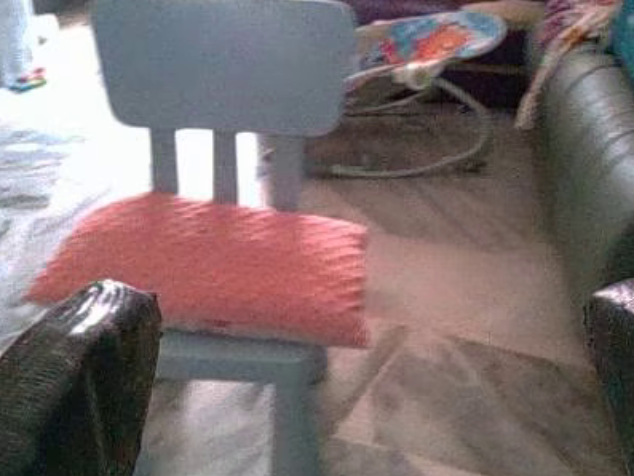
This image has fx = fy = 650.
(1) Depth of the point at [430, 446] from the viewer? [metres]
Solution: 1.005 metres
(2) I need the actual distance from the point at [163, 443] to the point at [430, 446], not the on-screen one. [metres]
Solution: 0.411 metres
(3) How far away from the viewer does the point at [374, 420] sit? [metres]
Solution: 1.046 metres
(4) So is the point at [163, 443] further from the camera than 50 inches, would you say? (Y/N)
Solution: N
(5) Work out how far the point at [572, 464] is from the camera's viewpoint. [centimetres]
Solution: 98.7 centimetres
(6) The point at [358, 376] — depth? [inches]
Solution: 44.5 inches
